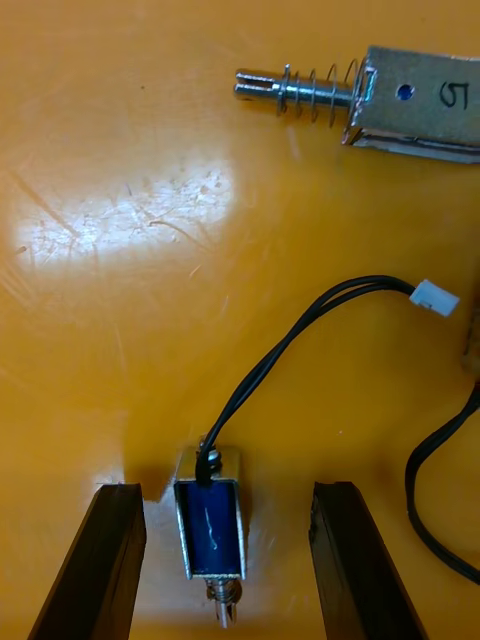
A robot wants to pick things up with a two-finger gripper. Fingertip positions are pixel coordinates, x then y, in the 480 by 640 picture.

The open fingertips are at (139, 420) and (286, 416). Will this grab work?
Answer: No

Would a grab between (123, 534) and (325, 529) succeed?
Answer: Yes

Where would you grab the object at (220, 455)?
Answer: [[151, 531], [293, 529]]

